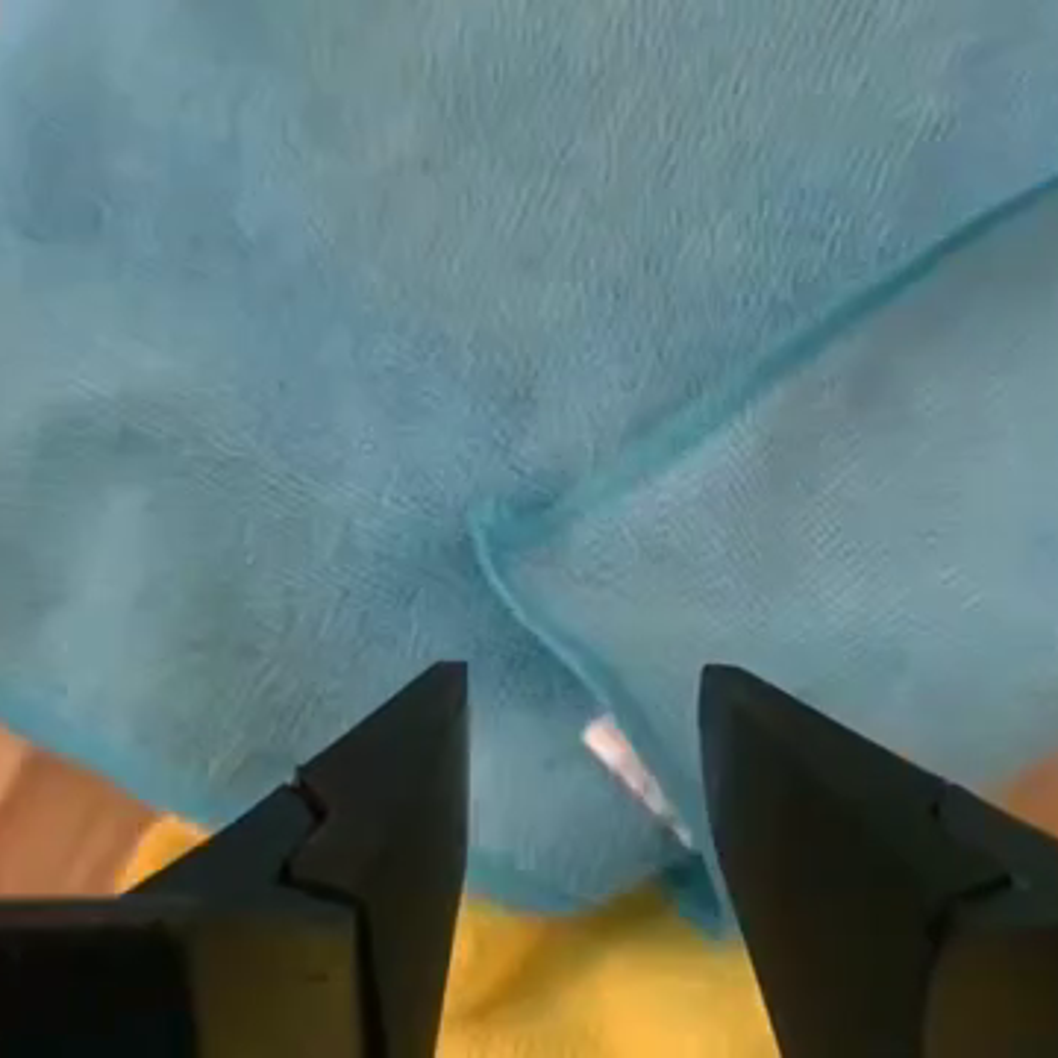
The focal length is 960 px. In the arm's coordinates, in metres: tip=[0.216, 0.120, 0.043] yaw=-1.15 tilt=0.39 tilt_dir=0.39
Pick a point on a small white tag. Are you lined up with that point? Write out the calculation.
Small white tag: pixel (603, 739)
Where the gripper would land: (559, 667)
Offset right in the picture: about 0.008 m
Offset up in the picture: about -0.012 m
Picture right, in the arm's axes = (cos(yaw), sin(yaw)) = (cos(-1.15), sin(-1.15)) = (0.408, -0.913)
Picture up, in the arm's axes = (-sin(yaw), cos(yaw)) = (0.913, 0.408)
Move = offset right * picture right + offset up * picture up = 0.008 * (0.408, -0.913) + (-0.012) * (0.913, 0.408) = (-0.008, -0.012) m
Target = tip + move = (0.216, 0.120) + (-0.008, -0.012) = (0.208, 0.108) m
Length of the move = sqrt((-0.008)^2 + (-0.012)^2) = 0.014 m
Lined up (within 0.02 m)? 0.014 < 0.02, so yes
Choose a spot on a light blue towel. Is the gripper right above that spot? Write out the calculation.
Light blue towel: pixel (598, 342)
Where the gripper would land: (559, 667)
Offset right in the picture: about 0.007 m
Offset up in the picture: about 0.053 m
Picture right, in the arm's axes = (cos(yaw), sin(yaw)) = (cos(-1.15), sin(-1.15)) = (0.408, -0.913)
Picture up, in the arm's axes = (-sin(yaw), cos(yaw)) = (0.913, 0.408)
Move = offset right * picture right + offset up * picture up = 0.007 * (0.408, -0.913) + 0.053 * (0.913, 0.408) = (0.051, 0.015) m
Target = tip + move = (0.216, 0.120) + (0.051, 0.015) = (0.267, 0.135) m
Length of the move = sqrt(0.051^2 + 0.015^2) = 0.053 m
Lined up (within 0.02 m)? 0.053 >= 0.02, so no
